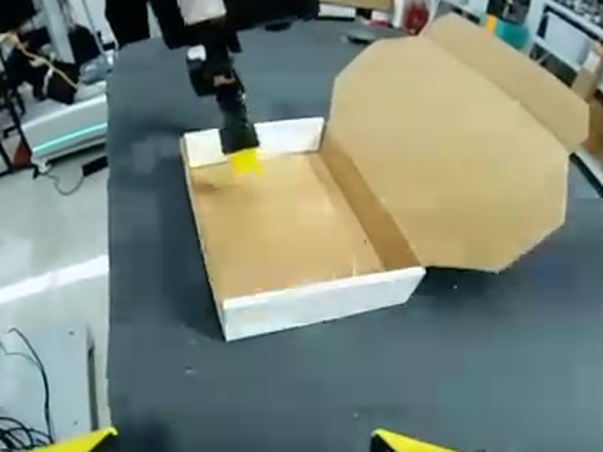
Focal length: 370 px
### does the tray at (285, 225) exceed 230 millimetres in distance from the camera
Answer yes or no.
Yes

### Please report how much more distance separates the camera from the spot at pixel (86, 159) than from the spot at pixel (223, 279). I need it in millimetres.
About 1332 millimetres

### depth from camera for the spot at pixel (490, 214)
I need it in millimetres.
About 228 millimetres

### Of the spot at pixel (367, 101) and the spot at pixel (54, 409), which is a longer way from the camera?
The spot at pixel (54, 409)

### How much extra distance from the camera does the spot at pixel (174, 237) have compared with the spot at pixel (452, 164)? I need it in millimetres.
About 39 millimetres

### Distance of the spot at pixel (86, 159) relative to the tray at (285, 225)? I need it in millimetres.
About 1705 millimetres

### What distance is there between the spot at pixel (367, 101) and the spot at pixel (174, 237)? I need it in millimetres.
About 219 millimetres

